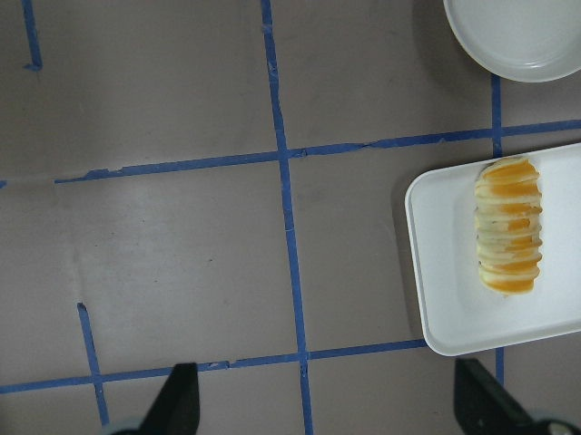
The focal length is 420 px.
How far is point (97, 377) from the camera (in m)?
0.497
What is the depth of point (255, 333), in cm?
49.6
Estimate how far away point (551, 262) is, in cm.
49.4
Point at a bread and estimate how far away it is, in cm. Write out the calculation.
Position in the image: (507, 192)
Endpoints: (508, 158), (508, 294)
Span in the image = 294 - 158 = 136 px
Real span ≈ 14.8 cm
Depth = focal length · real span / span in the image = 420 · 14.8 / 136 = 45.7 cm
